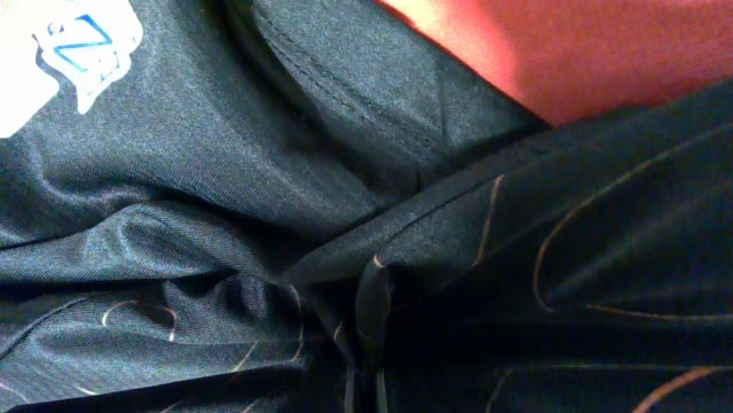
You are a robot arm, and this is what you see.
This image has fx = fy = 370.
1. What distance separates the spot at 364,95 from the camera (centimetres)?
10.2 centimetres
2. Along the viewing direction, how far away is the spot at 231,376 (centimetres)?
11.4 centimetres
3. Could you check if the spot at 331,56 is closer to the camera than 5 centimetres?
No
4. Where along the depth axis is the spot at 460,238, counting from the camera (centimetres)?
9.7 centimetres
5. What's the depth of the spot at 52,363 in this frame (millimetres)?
119 millimetres
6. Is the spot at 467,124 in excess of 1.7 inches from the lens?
Yes
